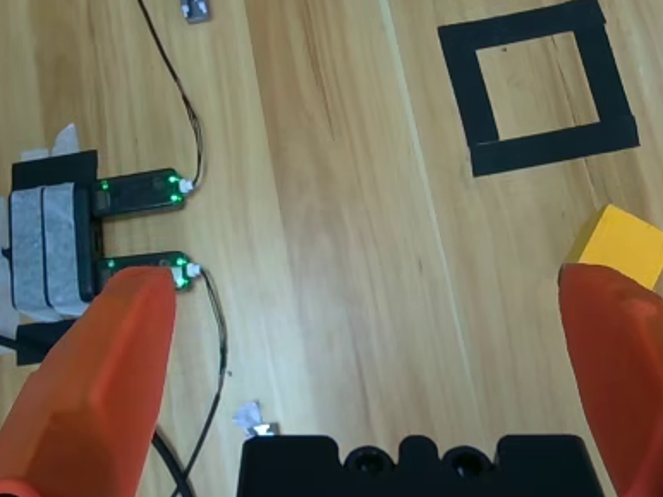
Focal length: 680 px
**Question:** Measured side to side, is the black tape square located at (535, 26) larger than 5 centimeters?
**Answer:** yes

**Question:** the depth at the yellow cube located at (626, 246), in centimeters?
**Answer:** ~35.5 centimeters

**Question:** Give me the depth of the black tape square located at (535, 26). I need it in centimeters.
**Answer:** ~42.3 centimeters

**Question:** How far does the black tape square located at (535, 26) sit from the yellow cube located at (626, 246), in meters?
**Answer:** ~0.157 meters

